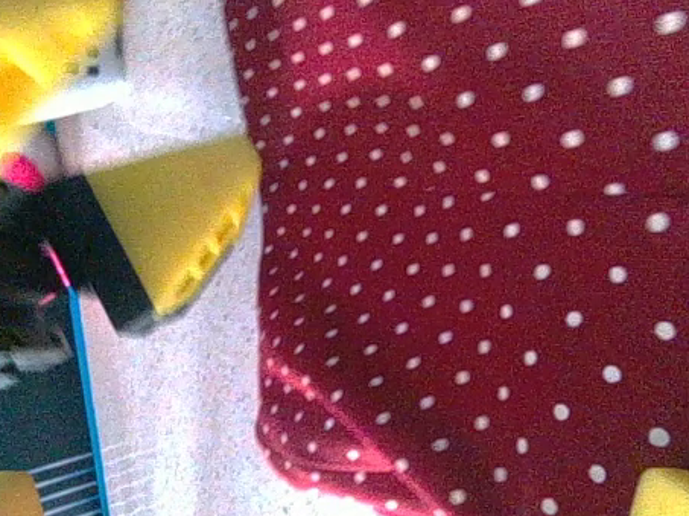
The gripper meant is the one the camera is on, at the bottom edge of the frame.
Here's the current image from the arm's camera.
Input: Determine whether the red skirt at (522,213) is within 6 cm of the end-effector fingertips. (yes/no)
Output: no
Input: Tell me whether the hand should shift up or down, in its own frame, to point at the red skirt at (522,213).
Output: up
